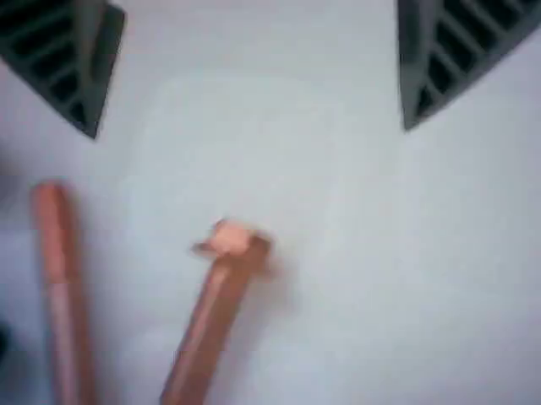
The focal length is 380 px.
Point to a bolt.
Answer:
[221,279]

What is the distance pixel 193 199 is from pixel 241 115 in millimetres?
52

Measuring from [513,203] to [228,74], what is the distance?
167 millimetres

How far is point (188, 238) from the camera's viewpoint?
0.700ft

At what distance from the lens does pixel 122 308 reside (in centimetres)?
22.2

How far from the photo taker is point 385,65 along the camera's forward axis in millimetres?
186

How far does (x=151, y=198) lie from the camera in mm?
206

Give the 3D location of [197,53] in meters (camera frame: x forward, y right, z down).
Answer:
(0.185, -0.031, -0.069)

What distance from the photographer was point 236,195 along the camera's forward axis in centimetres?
20.7

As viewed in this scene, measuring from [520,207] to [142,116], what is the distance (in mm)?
206

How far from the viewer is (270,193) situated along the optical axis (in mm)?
207

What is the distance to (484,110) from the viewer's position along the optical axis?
0.631 ft

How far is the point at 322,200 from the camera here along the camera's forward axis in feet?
0.683

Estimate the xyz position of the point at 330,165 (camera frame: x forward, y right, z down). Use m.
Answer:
(0.202, 0.036, -0.017)

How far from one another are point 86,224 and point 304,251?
121 mm
